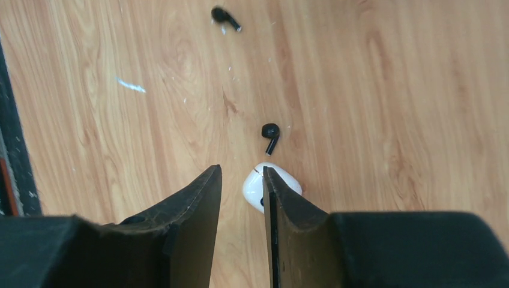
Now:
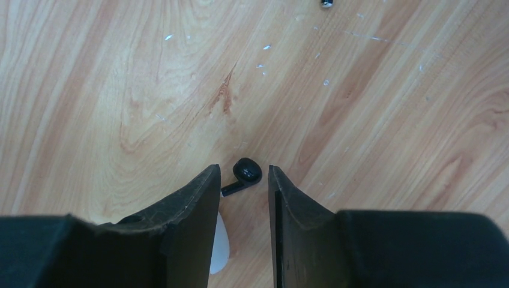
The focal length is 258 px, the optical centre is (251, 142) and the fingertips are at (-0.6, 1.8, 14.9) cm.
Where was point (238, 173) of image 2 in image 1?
[267, 136]
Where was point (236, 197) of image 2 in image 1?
[277, 150]
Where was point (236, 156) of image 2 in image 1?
[258, 129]
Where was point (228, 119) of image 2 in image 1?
[239, 114]
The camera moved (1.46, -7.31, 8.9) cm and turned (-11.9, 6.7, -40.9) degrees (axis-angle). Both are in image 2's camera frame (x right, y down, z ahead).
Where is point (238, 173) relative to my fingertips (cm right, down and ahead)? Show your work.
Match in image 1: (267, 136)
Lens distortion: small
Corrected for the turn = (267, 136) rotated by (11.9, -6.7, 40.9) degrees = (258, 88)
Parallax in y = 88 - 173 = -85 px
Pixels from centre = 88 - 142 = -54 px
Depth = (focal length × move down - pixels from centre × move ahead) / parallax = (258 × (-7.31) - (-54) × 8.9) / (-85) = (-1885.98 - (-480.6)) / (-85) = -1405.38 / (-85) = 16.5 cm
Right of the camera = (x - centre x) × depth / focal length = (238 - 251) × 16.5 / 258 = -0.8 cm
Down from the camera = (y - centre y) × depth / focal length = (173 - 142) × 16.5 / 258 = 2.0 cm
Offset = (right, down, depth) - fingertips = (-0.8, 2.0, 16.5) - (-0.6, 1.8, 14.9) = (-0.2, 0.2, 1.6) cm
Between the fingers? maybe
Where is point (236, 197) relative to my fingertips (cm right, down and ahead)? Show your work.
Match in image 1: (277, 150)
Lens distortion: small
Corrected for the turn = (277, 150) rotated by (11.9, -6.7, 40.9) degrees = (256, 105)
Parallax in y = 105 - 197 = -92 px
Pixels from centre = 105 - 142 = -37 px
Depth = (focal length × move down - pixels from centre × move ahead) / parallax = (258 × (-7.31) - (-37) × 8.9) / (-92) = (-1885.98 - (-329.3)) / (-92) = -1556.68 / (-92) = 16.9 cm
Right of the camera = (x - centre x) × depth / focal length = (236 - 251) × 16.9 / 258 = -1.0 cm
Down from the camera = (y - centre y) × depth / focal length = (197 - 142) × 16.9 / 258 = 3.6 cm
Offset = (right, down, depth) - fingertips = (-1.0, 3.6, 16.9) - (-0.6, 1.8, 14.9) = (-0.4, 1.8, 2.0) cm
Between the fingers? no
